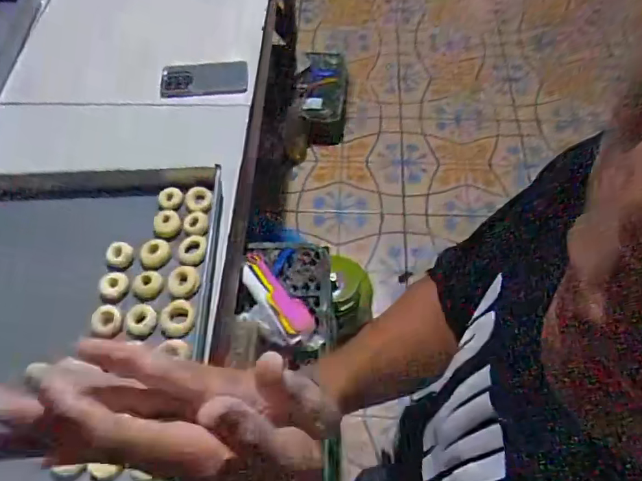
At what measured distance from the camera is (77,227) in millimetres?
884

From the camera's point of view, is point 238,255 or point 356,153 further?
point 356,153

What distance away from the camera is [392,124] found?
6.651ft

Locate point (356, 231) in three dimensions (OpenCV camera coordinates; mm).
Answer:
(140, -37, 1832)

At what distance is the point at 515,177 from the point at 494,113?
1.130ft

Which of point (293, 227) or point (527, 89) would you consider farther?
point (527, 89)

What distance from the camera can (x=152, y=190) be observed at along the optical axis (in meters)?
0.785

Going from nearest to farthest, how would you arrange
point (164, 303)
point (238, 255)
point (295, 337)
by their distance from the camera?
1. point (164, 303)
2. point (295, 337)
3. point (238, 255)

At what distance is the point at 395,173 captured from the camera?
194.1 centimetres

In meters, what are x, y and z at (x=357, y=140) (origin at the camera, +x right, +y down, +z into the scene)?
(0.161, -0.437, 2.066)

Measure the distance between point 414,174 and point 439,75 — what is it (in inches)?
20.50

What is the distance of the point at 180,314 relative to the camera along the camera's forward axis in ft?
2.108

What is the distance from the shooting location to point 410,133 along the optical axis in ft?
6.657

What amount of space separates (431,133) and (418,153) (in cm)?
12.8

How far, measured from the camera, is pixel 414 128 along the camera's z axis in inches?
80.26

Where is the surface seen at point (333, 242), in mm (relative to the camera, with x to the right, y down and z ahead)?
(49, 9, 1812)

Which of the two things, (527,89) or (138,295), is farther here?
(527,89)

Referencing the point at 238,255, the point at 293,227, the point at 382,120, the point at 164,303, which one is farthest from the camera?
the point at 382,120

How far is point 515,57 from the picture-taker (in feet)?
7.192

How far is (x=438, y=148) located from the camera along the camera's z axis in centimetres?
203.6

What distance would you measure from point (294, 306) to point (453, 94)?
1.644 meters

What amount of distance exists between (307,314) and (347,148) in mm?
1321

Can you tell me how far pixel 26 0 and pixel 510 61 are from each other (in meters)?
1.937
